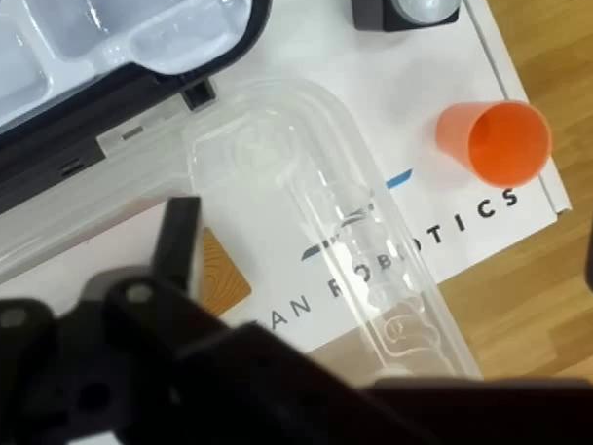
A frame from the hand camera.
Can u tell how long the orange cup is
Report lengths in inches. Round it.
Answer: 2 inches
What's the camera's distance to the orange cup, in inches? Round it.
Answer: 13 inches
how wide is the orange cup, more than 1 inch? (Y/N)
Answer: Y
